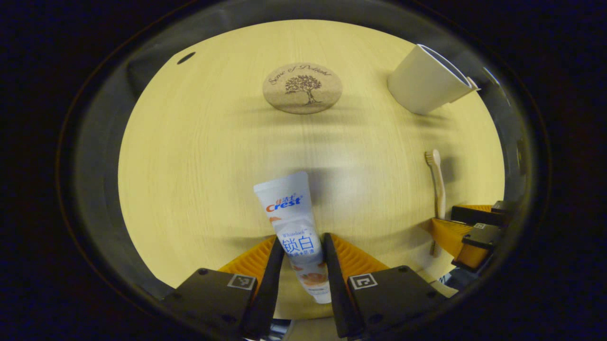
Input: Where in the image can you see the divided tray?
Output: Not in the image.
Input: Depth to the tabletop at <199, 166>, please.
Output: ~146 mm.
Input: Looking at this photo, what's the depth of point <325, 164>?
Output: ~154 mm.
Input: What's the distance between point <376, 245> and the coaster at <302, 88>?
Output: ~244 mm.
